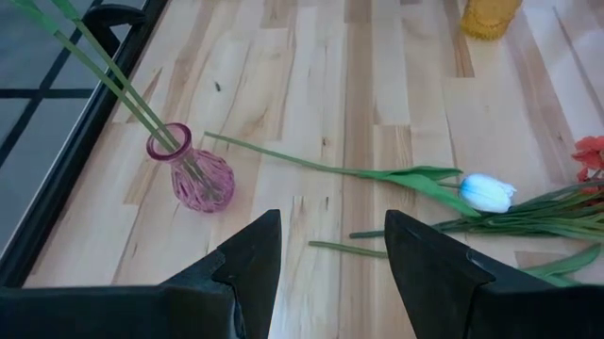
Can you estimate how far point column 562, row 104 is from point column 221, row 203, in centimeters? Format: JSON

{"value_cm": 41.4}

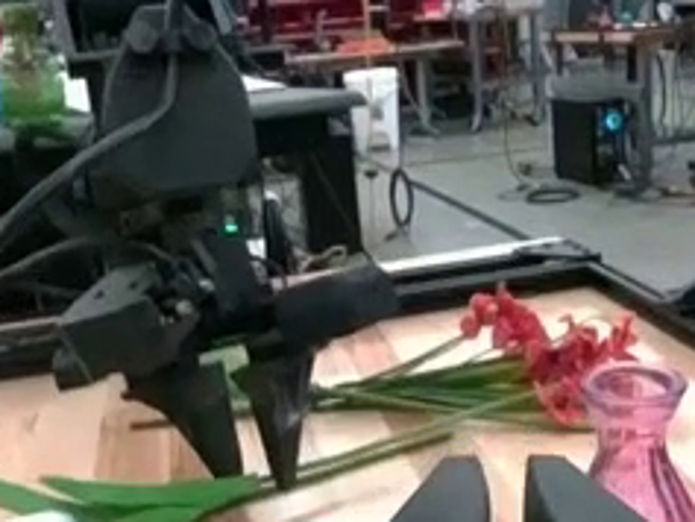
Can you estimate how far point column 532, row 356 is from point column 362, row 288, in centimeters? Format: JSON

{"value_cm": 20.7}

